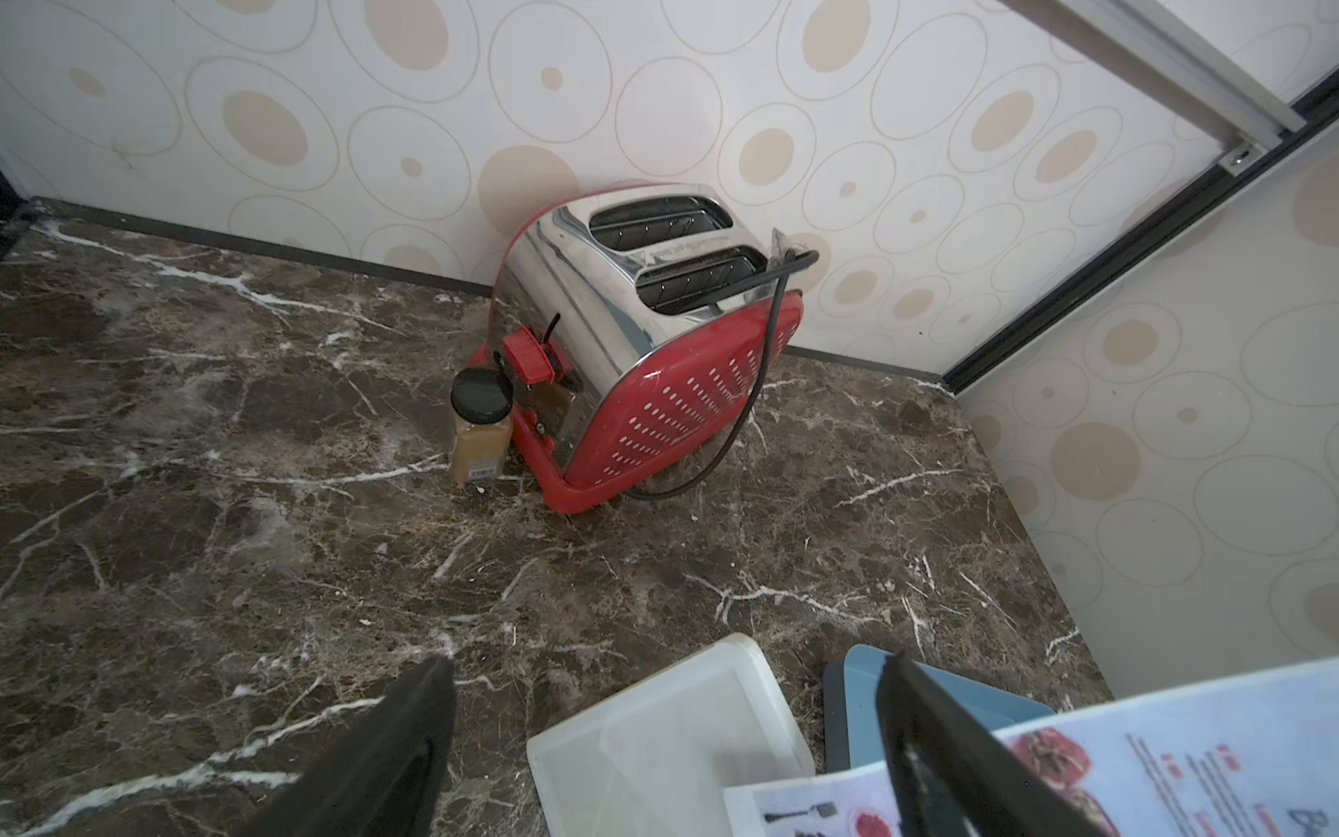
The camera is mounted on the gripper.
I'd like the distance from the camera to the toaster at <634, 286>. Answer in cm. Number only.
32.9
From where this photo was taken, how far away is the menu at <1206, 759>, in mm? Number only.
131
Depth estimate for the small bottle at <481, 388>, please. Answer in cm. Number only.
34.2
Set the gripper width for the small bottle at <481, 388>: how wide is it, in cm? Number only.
3.9
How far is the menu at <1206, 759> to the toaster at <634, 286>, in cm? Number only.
31.6
